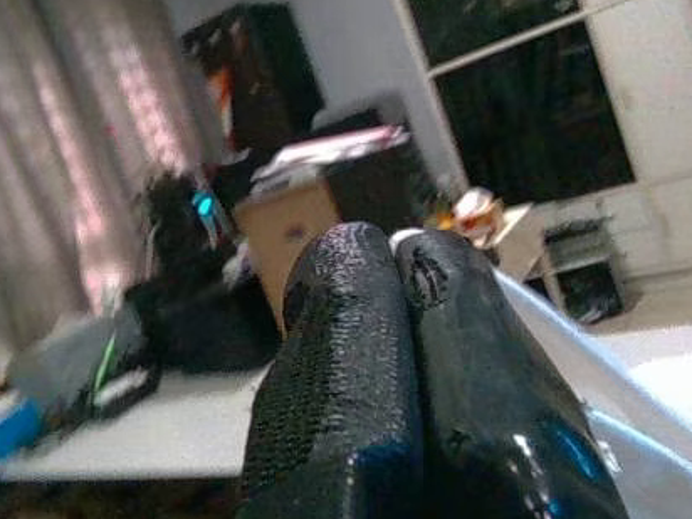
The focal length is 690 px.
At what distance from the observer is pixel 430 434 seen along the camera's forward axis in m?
0.065

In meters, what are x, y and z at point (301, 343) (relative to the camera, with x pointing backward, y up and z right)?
(-0.071, -0.009, -0.005)

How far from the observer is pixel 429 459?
0.211ft

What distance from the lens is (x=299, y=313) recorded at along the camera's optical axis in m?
0.078

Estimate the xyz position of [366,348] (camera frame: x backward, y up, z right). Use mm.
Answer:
(-69, -9, 2)

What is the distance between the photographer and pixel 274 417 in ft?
0.215

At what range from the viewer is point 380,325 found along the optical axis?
2.85 inches

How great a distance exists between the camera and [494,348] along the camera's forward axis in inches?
2.72

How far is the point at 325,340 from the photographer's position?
7.0 centimetres

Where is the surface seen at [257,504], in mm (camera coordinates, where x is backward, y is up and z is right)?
(-61, -21, -8)

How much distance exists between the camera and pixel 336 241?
89 mm

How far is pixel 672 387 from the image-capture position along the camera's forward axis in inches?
25.73
